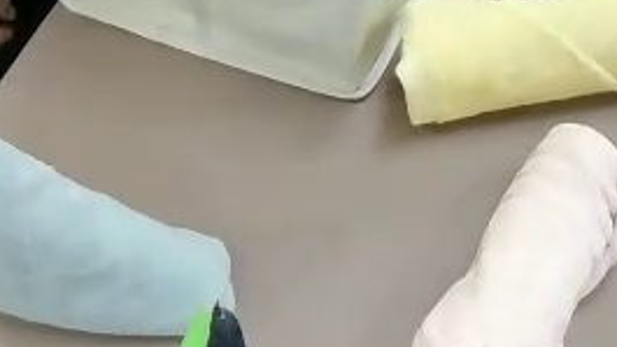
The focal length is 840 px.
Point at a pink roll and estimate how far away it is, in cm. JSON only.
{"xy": [527, 285], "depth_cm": 47.8}
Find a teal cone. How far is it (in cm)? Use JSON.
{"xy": [29, 236], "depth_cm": 43.2}
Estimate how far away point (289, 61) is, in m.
0.618
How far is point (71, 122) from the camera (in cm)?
60.3
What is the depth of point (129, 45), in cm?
64.7
